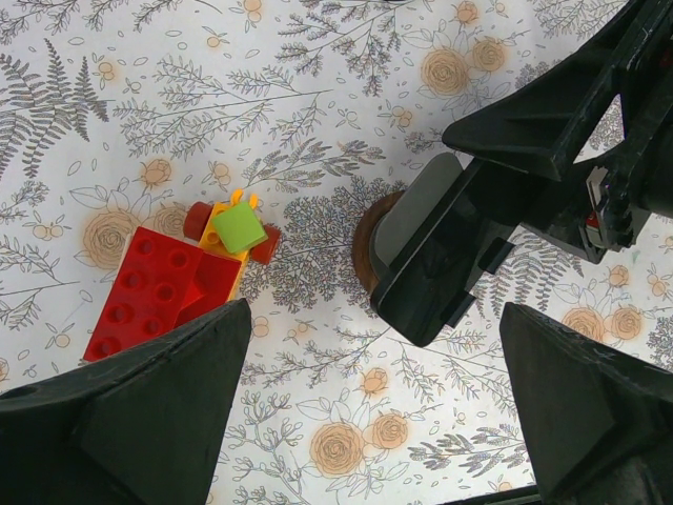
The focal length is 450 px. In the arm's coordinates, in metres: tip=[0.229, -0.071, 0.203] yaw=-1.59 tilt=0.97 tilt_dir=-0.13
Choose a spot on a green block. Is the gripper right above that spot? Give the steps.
Green block: pixel (238, 223)
Where the gripper would land: (337, 305)
Offset right in the image ≈ -0.065 m
Offset up in the image ≈ 0.051 m
Image right, in the arm's axes = (cos(yaw), sin(yaw)) = (cos(-1.59), sin(-1.59)) = (-0.019, -1.000)
Image up, in the arm's axes = (-sin(yaw), cos(yaw)) = (1.000, -0.019)
Move = offset right × image right + offset up × image up = -0.065 × (-0.019, -1.000) + 0.051 × (1.000, -0.019) = (0.052, 0.064) m
Target = tip + move = (0.229, -0.071) + (0.052, 0.064) = (0.281, -0.007) m
Distance to move = √(0.052² + 0.064²) = 0.082 m
Lined up (within 0.02 m)? 0.082 ≥ 0.02, so no
